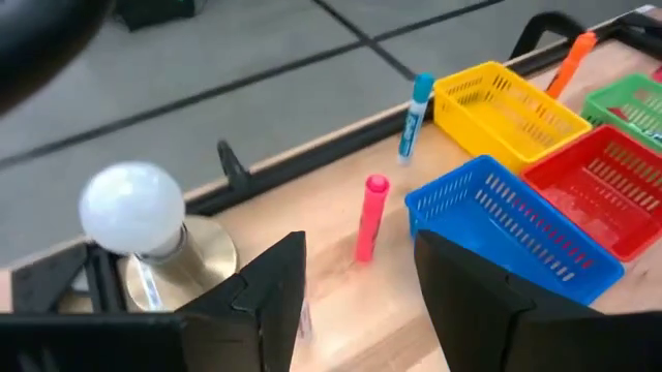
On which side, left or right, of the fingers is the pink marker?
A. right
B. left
A.

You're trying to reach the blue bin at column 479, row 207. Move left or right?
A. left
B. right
B.

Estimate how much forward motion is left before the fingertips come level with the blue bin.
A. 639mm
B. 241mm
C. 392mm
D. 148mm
B.

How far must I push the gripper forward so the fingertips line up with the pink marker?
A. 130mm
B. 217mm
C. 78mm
A.

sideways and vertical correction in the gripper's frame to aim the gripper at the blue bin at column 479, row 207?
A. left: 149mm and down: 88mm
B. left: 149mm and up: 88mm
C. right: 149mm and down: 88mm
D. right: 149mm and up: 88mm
C.

